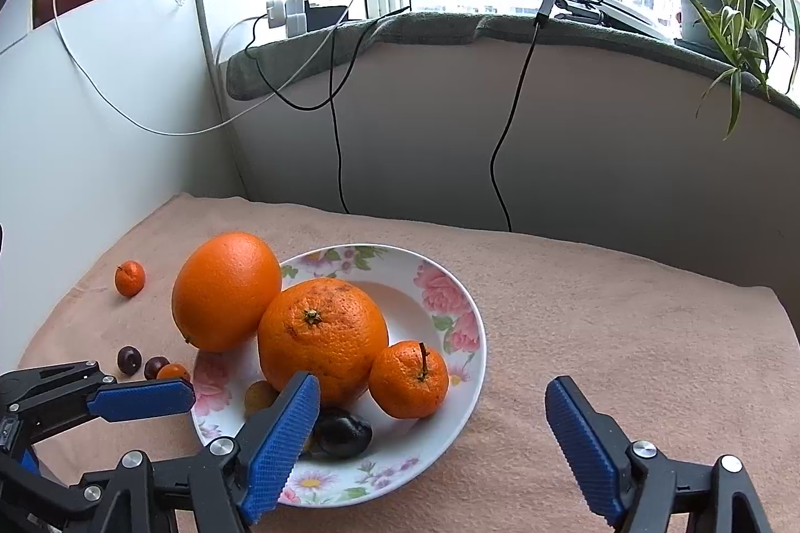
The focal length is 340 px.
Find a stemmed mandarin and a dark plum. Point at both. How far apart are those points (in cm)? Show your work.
Stemmed mandarin: pixel (409, 379), depth ≈ 14.6 cm
Dark plum: pixel (342, 434), depth ≈ 14.6 cm
Offset in the image plane ≈ 4.3 cm
Depth offset = 14.6 - 14.6 = 0.0 cm
Distance = √(offset in the image plane² + depth offset²) = √(4.3² + 0.0²) = 4.3 cm
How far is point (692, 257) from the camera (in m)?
0.366
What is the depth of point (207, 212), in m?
0.381
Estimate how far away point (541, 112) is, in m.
0.332
